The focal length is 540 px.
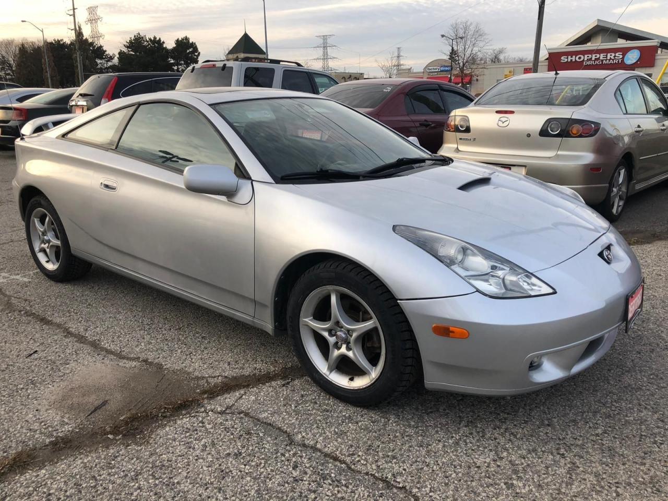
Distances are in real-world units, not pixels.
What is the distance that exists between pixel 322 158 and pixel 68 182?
6.19ft

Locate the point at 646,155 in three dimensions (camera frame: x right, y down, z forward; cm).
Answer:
(343, -104, 593)

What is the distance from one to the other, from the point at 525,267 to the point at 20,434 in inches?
88.7

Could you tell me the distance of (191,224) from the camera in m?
2.89

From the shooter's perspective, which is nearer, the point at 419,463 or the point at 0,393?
the point at 419,463

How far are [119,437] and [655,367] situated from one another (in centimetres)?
262

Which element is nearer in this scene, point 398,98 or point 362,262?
point 362,262

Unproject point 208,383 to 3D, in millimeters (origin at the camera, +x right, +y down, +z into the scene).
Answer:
(-635, 674, 2730)

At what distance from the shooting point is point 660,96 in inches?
259

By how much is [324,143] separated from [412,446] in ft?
5.63

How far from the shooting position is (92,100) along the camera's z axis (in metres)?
9.65

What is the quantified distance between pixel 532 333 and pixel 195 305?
94.0 inches

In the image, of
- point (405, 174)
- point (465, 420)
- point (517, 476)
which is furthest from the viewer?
point (405, 174)

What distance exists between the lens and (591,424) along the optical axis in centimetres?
233

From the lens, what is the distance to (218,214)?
2.79m

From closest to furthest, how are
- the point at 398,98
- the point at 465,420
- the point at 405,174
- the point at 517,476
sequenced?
the point at 517,476 < the point at 465,420 < the point at 405,174 < the point at 398,98

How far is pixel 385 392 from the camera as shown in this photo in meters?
2.35

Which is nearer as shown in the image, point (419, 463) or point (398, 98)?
point (419, 463)

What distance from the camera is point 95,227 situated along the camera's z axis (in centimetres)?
352

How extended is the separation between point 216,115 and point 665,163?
19.1 feet

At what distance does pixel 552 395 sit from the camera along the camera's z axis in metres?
2.57

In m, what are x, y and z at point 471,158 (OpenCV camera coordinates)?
(1.42, -0.95, 5.57)

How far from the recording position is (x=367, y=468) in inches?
82.3
